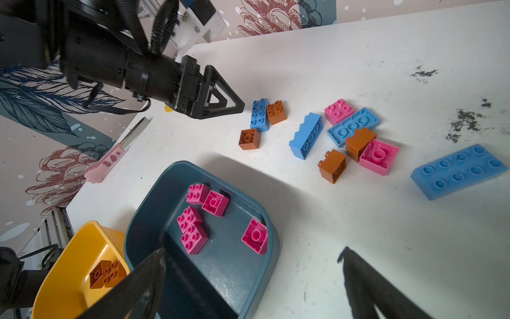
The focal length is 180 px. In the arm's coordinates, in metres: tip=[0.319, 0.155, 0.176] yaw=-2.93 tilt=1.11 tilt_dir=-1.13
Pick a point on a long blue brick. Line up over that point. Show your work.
Long blue brick: at (452, 177)
Where the gripper would land: (310, 272)
Gap right in the image: about 0.161 m
Gap up in the image: about 0.072 m
Image right, in the arm's axes = (cos(yaw), sin(yaw)) = (cos(-2.93), sin(-2.93)) = (-0.978, -0.210)
Image up, in the arm's axes = (-sin(yaw), cos(yaw)) = (0.210, -0.978)
Move = gap right * image right + gap up * image up = 0.161 * (-0.978, -0.210) + 0.072 * (0.210, -0.978) = (-0.142, -0.104) m
Target = tip + move = (0.319, 0.155) + (-0.142, -0.104) = (0.177, 0.051) m
Distance to move = sqrt((-0.142)^2 + (-0.104)^2) = 0.176 m
Lined up already (within 0.02 m)? 0.176 >= 0.02, so no
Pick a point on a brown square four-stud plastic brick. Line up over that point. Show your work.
Brown square four-stud plastic brick: at (332, 166)
Where the gripper would land: (310, 272)
Gap right in the image: about 0.054 m
Gap up in the image: about 0.107 m
Image right, in the arm's axes = (cos(yaw), sin(yaw)) = (cos(-2.93), sin(-2.93)) = (-0.978, -0.210)
Image up, in the arm's axes = (-sin(yaw), cos(yaw)) = (0.210, -0.978)
Move = gap right * image right + gap up * image up = 0.054 * (-0.978, -0.210) + 0.107 * (0.210, -0.978) = (-0.030, -0.116) m
Target = tip + move = (0.319, 0.155) + (-0.030, -0.116) = (0.289, 0.039) m
Distance to move = sqrt((-0.030)^2 + (-0.116)^2) = 0.120 m
Lined up already (within 0.02 m)? 0.120 >= 0.02, so no
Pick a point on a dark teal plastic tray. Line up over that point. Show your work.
Dark teal plastic tray: at (216, 281)
Where the gripper would land: (310, 272)
Gap right in the image: about -0.134 m
Gap up in the image: about -0.007 m
Image right, in the arm's axes = (cos(yaw), sin(yaw)) = (cos(-2.93), sin(-2.93)) = (-0.978, -0.210)
Image up, in the arm's axes = (-sin(yaw), cos(yaw)) = (0.210, -0.978)
Move = gap right * image right + gap up * image up = -0.134 * (-0.978, -0.210) + (-0.007) * (0.210, -0.978) = (0.130, 0.035) m
Target = tip + move = (0.319, 0.155) + (0.130, 0.035) = (0.449, 0.190) m
Distance to move = sqrt(0.130^2 + 0.035^2) = 0.135 m
Lined up already (within 0.02 m)? 0.135 >= 0.02, so no
